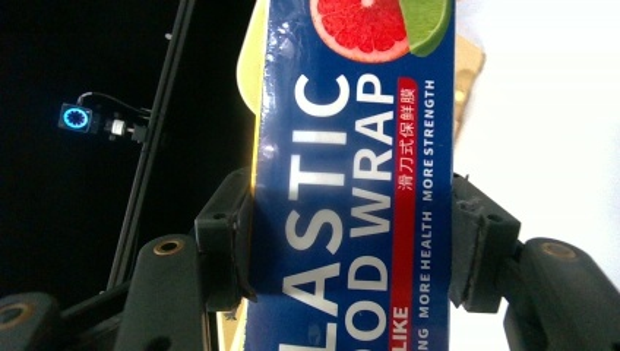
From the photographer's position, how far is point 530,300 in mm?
61

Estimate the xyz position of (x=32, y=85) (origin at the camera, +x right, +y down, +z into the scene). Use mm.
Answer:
(-742, -240, 847)

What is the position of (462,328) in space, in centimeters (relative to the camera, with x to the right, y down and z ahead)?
(12.4, 12.4, 25.5)

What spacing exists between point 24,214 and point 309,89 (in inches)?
44.93

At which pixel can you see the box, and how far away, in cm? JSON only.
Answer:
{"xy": [351, 220], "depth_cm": 8.1}

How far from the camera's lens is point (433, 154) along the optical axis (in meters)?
0.082

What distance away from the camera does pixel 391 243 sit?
0.263 ft

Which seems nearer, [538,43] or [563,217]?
[563,217]

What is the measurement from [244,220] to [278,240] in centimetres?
1.1

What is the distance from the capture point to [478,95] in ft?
0.979

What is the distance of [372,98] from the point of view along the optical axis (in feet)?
0.272

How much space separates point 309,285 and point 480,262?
0.132 feet

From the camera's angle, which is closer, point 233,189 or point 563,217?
point 233,189

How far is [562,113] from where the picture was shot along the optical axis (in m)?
0.225

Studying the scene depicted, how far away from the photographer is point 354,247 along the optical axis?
0.265 ft

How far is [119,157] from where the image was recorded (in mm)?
951

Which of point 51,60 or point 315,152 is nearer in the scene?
point 315,152
